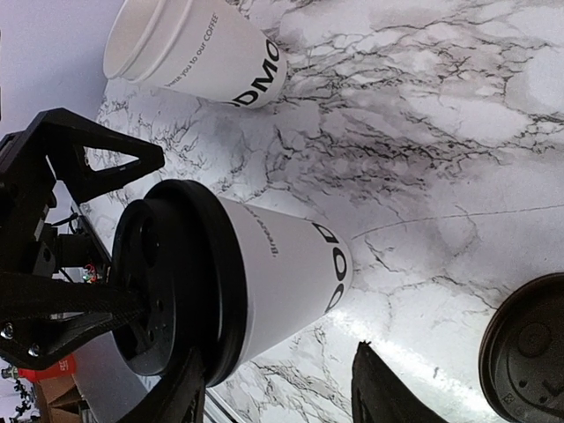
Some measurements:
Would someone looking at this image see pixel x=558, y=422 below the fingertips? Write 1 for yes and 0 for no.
1
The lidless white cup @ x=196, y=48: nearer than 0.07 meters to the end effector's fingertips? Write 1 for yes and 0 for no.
0
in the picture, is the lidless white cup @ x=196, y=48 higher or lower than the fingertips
higher
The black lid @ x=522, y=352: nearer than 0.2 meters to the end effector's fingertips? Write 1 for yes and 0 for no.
1
